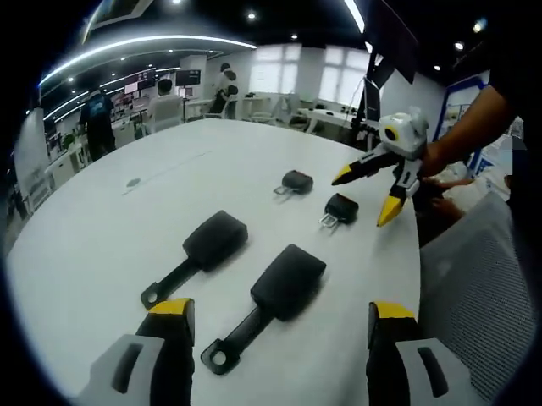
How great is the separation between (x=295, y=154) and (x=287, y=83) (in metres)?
4.79

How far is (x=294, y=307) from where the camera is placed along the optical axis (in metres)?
0.15

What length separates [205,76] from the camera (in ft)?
12.64

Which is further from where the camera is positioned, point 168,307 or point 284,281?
point 284,281

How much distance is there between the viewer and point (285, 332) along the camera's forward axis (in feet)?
0.47

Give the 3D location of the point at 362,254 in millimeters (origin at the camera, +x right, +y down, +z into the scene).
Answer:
(116, 49, 230)

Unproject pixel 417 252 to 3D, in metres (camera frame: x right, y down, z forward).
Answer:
(0.235, 0.056, 0.238)

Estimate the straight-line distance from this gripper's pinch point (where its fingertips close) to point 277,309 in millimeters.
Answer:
38

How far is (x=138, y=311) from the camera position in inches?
5.05

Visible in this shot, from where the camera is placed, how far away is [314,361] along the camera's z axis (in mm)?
122

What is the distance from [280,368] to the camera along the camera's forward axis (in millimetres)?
116

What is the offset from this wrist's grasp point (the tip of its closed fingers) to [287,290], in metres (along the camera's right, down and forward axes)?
(0.004, 0.005, 0.037)

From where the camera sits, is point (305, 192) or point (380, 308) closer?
point (380, 308)

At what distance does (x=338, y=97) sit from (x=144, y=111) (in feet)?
14.07

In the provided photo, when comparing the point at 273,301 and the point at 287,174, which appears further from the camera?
the point at 287,174

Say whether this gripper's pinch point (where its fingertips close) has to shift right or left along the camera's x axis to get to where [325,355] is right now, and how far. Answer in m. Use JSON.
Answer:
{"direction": "right", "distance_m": 0.039}

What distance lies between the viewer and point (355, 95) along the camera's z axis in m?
3.24

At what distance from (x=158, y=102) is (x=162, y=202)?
2705 millimetres

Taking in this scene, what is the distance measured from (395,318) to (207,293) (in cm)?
16.8

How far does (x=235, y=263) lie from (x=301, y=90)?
16.408ft

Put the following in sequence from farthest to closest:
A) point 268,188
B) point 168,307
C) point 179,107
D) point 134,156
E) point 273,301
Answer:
point 179,107
point 134,156
point 268,188
point 273,301
point 168,307

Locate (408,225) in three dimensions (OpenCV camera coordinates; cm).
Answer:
(26.1, 1.2, 29.5)

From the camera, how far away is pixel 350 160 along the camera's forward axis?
55.2 centimetres

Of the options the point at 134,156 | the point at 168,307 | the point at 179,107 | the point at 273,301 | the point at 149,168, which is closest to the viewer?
the point at 168,307

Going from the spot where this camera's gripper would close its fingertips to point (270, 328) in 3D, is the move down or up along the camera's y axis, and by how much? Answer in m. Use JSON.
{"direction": "down", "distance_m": 0.043}

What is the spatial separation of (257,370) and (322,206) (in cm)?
26.5

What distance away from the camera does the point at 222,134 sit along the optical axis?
66.4 centimetres
